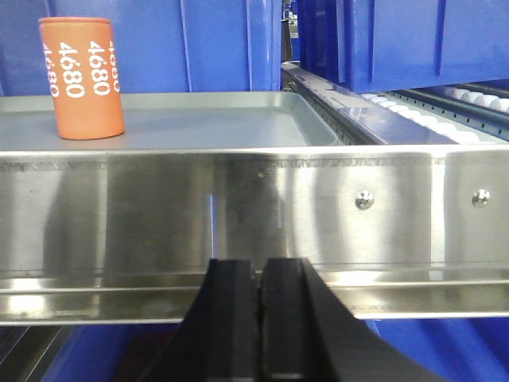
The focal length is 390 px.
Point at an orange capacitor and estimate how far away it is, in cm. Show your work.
Location: (82, 78)
Endpoints: (74, 17), (90, 139)
Size in pixels = √((90 − 74)² + (139 − 17)²) = 123 px
Physical size ≈ 8.3 cm
Distance from the camera = focal length × physical size / size in pixels = 390 × 8.3 / 123 = 26.3 cm
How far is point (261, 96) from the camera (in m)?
0.43
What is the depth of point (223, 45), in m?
0.43
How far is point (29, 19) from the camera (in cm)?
41.4
